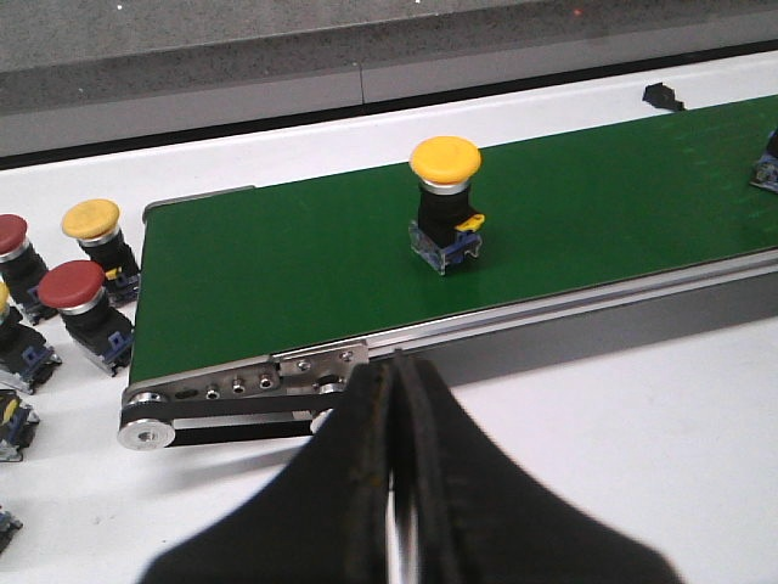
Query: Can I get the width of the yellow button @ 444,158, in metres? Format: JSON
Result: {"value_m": 0.037}
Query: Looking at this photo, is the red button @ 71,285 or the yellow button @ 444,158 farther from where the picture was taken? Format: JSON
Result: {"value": "red button"}
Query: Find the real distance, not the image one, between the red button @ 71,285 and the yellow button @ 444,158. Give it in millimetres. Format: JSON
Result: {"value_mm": 238}
